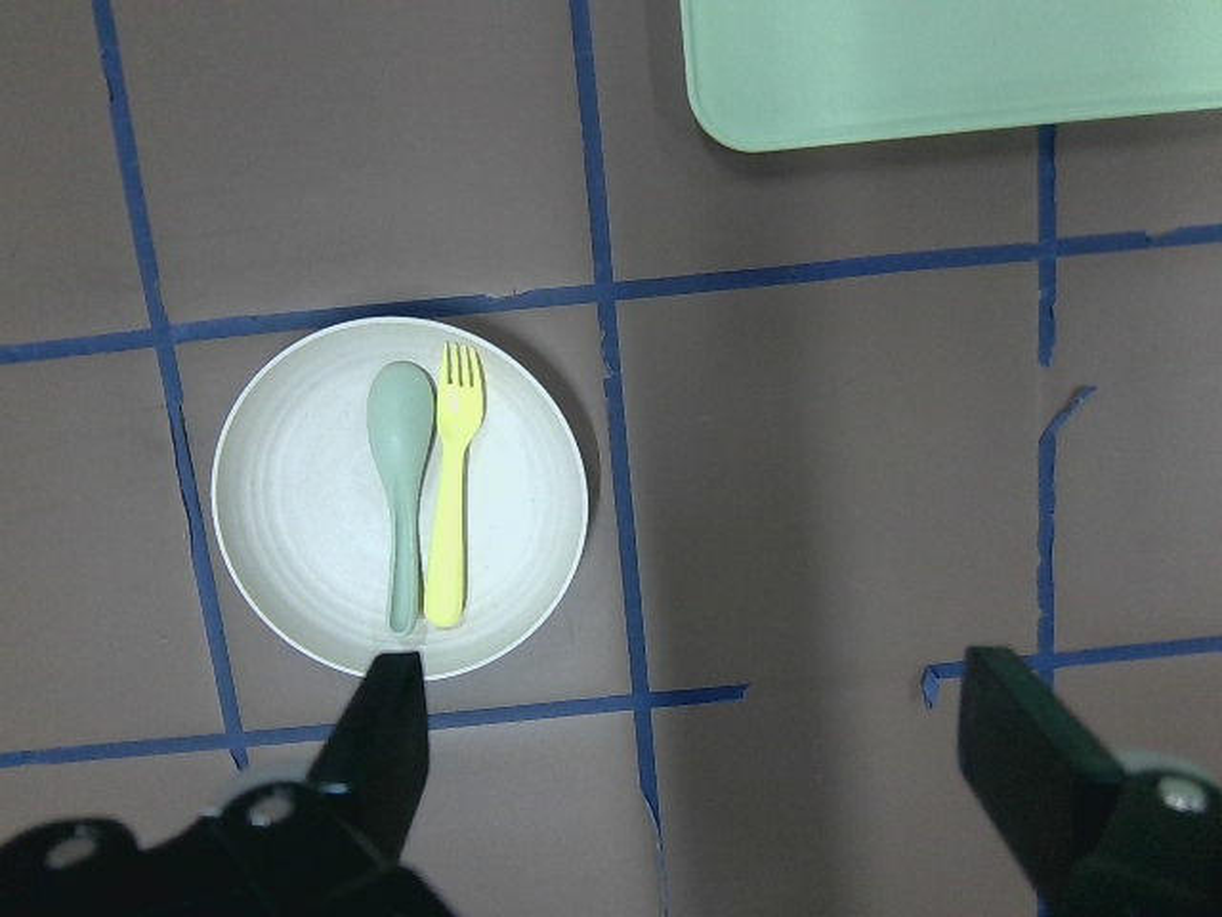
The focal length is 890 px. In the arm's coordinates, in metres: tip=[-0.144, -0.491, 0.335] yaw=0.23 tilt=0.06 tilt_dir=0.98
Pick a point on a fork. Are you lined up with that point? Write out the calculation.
Fork: pixel (461, 386)
Going straight down, the gripper lands at: (635, 422)
Gap right in the image ≈ -0.094 m
Gap up in the image ≈ 0.023 m
Image right, in the arm's axes = (cos(yaw), sin(yaw)) = (cos(0.23), sin(0.23)) = (0.974, 0.228)
Image up, in the arm's axes = (-sin(yaw), cos(yaw)) = (-0.228, 0.974)
Move = gap right · image right + gap up · image up = -0.094 · (0.974, 0.228) + 0.023 · (-0.228, 0.974) = (-0.097, 0.001) m
Target = tip + move = (-0.144, -0.491) + (-0.097, 0.001) = (-0.241, -0.490) m
Distance to move = √((-0.097)² + 0.001²) = 0.097 m
Lined up (within 0.02 m)? 0.097 ≥ 0.02, so no
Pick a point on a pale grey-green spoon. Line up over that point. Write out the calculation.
Pale grey-green spoon: pixel (401, 409)
Going straight down, the gripper lands at: (635, 422)
Gap right in the image ≈ -0.127 m
Gap up in the image ≈ 0.011 m
Image right, in the arm's axes = (cos(yaw), sin(yaw)) = (cos(0.23), sin(0.23)) = (0.974, 0.228)
Image up, in the arm's axes = (-sin(yaw), cos(yaw)) = (-0.228, 0.974)
Move = gap right · image right + gap up · image up = -0.127 · (0.974, 0.228) + 0.011 · (-0.228, 0.974) = (-0.126, -0.018) m
Target = tip + move = (-0.144, -0.491) + (-0.126, -0.018) = (-0.270, -0.509) m
Distance to move = √((-0.126)² + (-0.018)²) = 0.127 m
Lined up already (within 0.02 m)? 0.127 ≥ 0.02, so no
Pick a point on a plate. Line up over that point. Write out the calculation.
Plate: pixel (298, 501)
Going straight down, the gripper lands at: (635, 422)
Gap right in the image ≈ -0.191 m
Gap up in the image ≈ -0.041 m
Image right, in the arm's axes = (cos(yaw), sin(yaw)) = (cos(0.23), sin(0.23)) = (0.974, 0.228)
Image up, in the arm's axes = (-sin(yaw), cos(yaw)) = (-0.228, 0.974)
Move = gap right · image right + gap up · image up = -0.191 · (0.974, 0.228) + (-0.041) · (-0.228, 0.974) = (-0.177, -0.083) m
Target = tip + move = (-0.144, -0.491) + (-0.177, -0.083) = (-0.321, -0.574) m
Distance to move = √((-0.177)² + (-0.083)²) = 0.195 m
Lined up already (within 0.02 m)? 0.195 ≥ 0.02, so no
